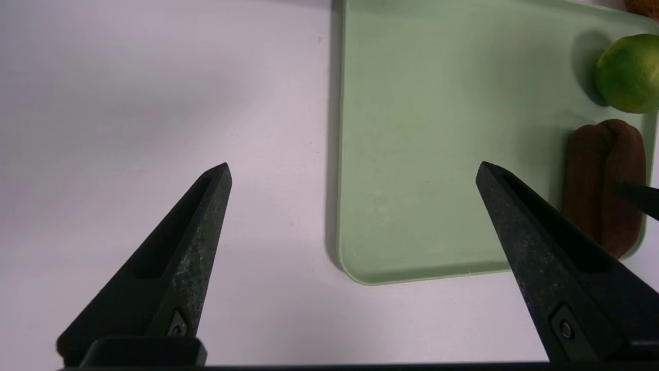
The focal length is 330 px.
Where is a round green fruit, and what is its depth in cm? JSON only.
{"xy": [629, 72], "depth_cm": 31.1}
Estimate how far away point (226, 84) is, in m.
0.246
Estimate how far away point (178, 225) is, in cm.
9.0
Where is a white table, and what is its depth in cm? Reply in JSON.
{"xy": [129, 102], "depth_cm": 22.8}
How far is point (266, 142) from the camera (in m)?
0.257
